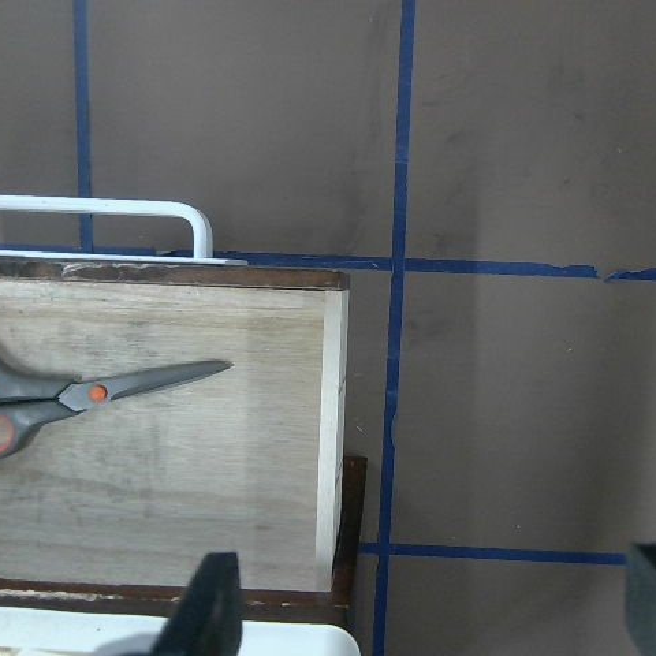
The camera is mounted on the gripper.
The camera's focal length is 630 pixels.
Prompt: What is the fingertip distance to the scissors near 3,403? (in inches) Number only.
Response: 12.7

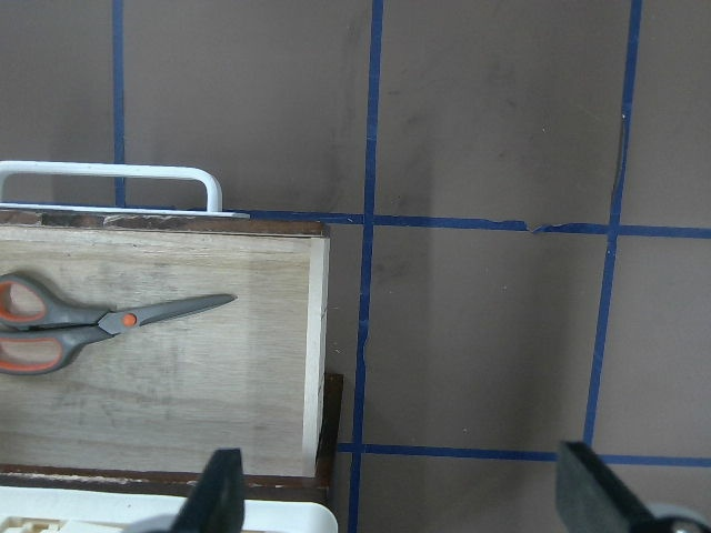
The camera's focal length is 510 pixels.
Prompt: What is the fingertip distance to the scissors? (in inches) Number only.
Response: 12.9

